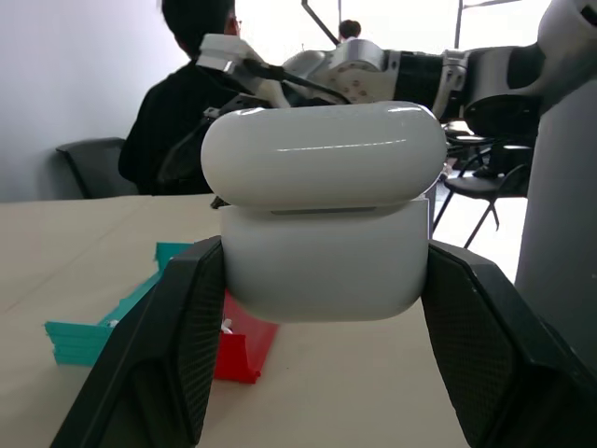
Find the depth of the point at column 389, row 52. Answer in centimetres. About 34 cm
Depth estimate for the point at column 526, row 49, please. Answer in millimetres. About 301 mm
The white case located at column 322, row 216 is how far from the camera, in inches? About 3 in
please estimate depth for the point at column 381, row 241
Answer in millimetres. About 85 mm
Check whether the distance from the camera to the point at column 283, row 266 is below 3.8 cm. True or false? False
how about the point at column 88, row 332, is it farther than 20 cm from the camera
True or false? True
